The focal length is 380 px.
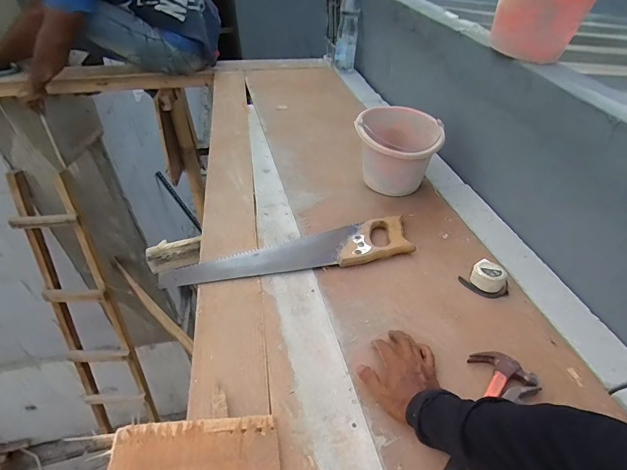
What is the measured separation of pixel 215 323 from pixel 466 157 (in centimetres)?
79.9

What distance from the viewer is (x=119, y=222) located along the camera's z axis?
7.936 ft

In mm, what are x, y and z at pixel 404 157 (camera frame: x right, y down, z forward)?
(223, -188, 901)

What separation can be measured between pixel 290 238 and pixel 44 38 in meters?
1.22

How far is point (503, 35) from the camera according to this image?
0.85 meters

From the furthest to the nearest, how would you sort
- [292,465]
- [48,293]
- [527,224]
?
[48,293] → [527,224] → [292,465]

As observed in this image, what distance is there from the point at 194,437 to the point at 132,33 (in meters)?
1.53

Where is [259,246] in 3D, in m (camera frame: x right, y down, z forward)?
(-0.116, 0.026, 0.858)

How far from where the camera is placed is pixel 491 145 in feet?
3.08

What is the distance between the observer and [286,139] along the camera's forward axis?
4.210 ft

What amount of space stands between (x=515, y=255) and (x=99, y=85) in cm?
176.7

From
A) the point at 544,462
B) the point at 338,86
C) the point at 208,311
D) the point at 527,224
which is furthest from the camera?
the point at 338,86

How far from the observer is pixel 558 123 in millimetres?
707

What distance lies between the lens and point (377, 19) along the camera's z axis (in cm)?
147.7

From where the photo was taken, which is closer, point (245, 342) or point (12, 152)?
point (245, 342)

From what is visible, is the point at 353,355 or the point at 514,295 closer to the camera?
the point at 353,355

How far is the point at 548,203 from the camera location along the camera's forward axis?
755 millimetres

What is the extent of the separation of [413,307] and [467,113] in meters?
0.60

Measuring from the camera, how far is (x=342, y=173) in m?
1.10

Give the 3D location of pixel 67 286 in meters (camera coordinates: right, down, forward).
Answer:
(-1.480, 0.315, 2.466)

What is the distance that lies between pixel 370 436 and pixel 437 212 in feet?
1.94

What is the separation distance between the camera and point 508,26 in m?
0.82

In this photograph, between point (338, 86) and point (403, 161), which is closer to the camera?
point (403, 161)
